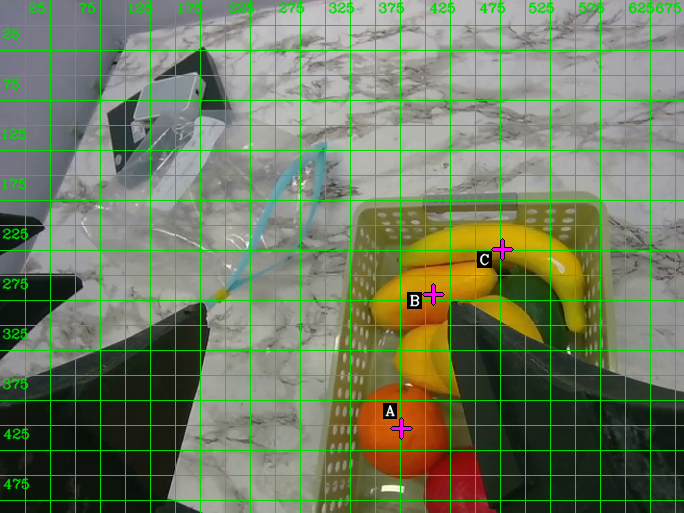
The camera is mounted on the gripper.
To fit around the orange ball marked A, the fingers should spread 7.0 centimetres.
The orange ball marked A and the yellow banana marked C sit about 16.8 centimetres from each other.
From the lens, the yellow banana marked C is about 35.3 centimetres away.
